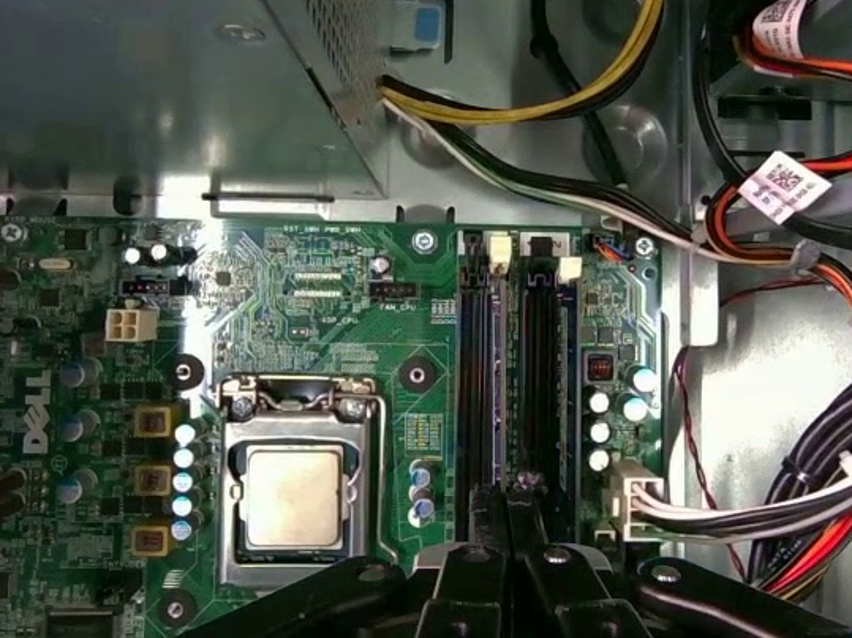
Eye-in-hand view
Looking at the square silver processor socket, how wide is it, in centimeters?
3.1
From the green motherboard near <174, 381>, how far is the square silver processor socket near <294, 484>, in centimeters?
5.1
